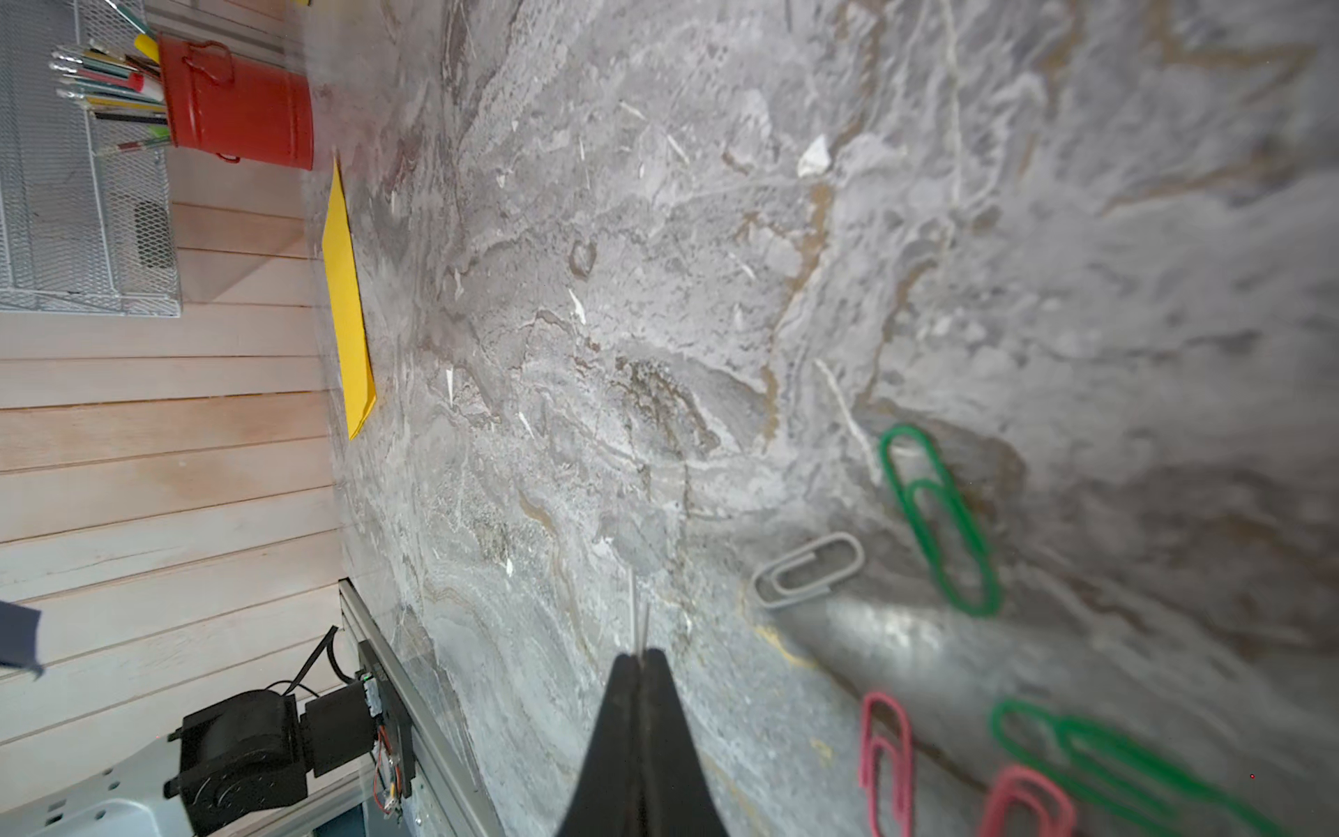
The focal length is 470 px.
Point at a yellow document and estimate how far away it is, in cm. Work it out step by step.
Location: (356, 416)
Endpoints: (331, 191), (363, 423)
Span in pixels = sqrt((363 - 331)^2 + (423 - 191)^2) = 234 px
Actual span ≈ 22.0 cm
Depth = focal length * actual span / span in pixels = 470 * 22.0 / 234 = 44.2 cm
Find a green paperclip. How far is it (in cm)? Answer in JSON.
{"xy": [941, 489], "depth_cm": 7.5}
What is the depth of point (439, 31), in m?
0.22
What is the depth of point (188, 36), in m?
0.56
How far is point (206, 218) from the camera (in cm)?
60.6
